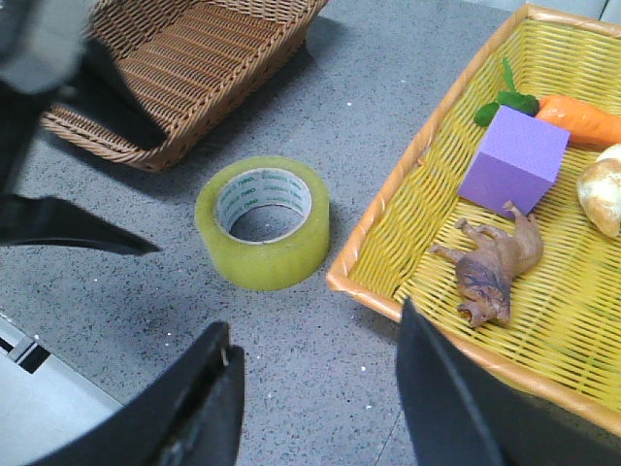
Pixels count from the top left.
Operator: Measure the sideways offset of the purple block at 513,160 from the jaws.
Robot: In the left-right direction, the purple block at 513,160 is displaced from the claw by 15.5cm right.
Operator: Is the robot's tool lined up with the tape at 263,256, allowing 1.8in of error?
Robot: no
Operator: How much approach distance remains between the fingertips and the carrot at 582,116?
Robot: Along the tool axis, the carrot at 582,116 sits beyond the tool tip by 34.3cm.
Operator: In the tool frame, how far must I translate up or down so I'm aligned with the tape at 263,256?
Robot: The up/down move of the end effector in its own frame that lines it up with the tape at 263,256 is 8.1cm down.
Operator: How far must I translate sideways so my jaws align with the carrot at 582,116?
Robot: Compared with the fingertips, the carrot at 582,116 sits off to the side by 24.2cm right.
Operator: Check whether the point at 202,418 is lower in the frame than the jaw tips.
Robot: Yes.
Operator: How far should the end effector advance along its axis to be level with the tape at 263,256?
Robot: In the gripper's forward direction, the gap from the tips to the tape at 263,256 measures 23.2cm.
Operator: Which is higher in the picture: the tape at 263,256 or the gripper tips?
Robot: The tape at 263,256 is higher in the picture.
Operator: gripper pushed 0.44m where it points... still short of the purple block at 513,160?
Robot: no
